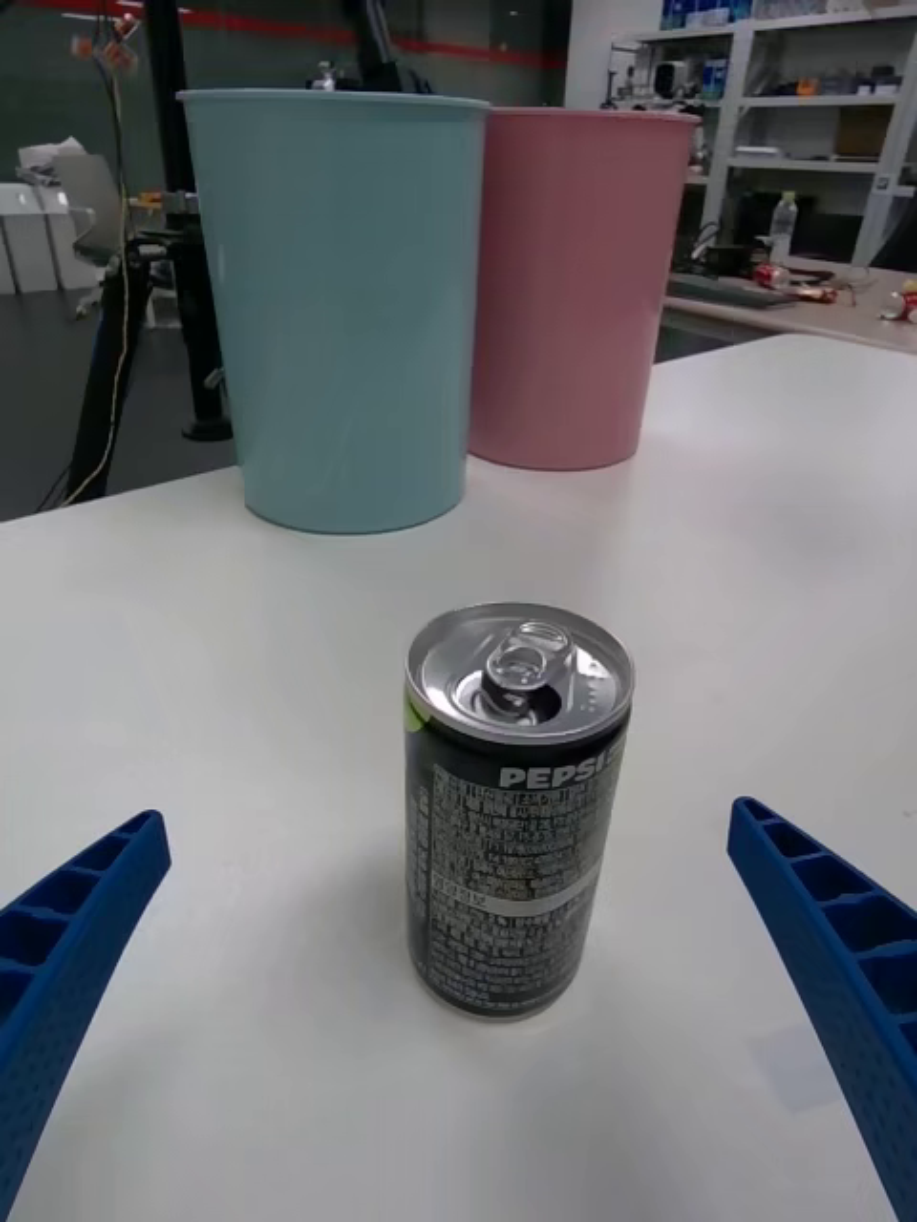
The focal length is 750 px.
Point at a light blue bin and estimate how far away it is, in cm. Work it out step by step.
Pixel: (344, 270)
Edges: (310, 529), (335, 94)
Apparent size = sqrt((335 - 310)^2 + (529 - 94)^2) = 436 px
Real size: about 22.0 cm
Depth = focal length * real size / apparent size = 750 * 22.0 / 436 = 37.8 cm
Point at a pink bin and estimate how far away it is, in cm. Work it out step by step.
Pixel: (574, 235)
Edges: (567, 468), (592, 114)
Apparent size = sqrt((592 - 567)^2 + (468 - 114)^2) = 355 px
Real size: about 21.8 cm
Depth = focal length * real size / apparent size = 750 * 21.8 / 355 = 46.1 cm
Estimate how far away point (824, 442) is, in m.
0.62
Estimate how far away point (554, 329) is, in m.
0.49
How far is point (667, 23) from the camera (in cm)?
653.7
